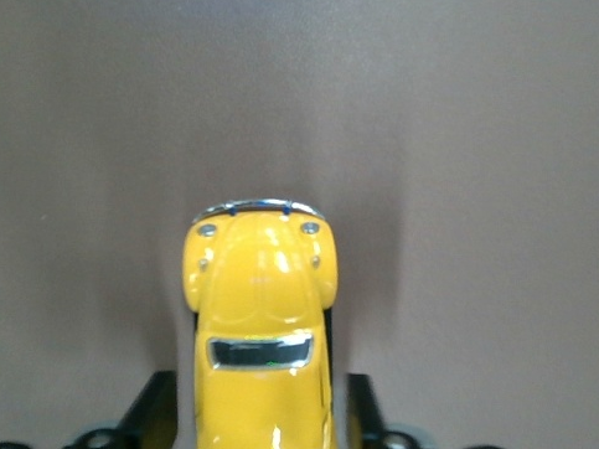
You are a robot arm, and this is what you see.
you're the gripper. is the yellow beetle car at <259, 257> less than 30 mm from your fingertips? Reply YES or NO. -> NO
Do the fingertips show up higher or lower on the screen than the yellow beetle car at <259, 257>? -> lower
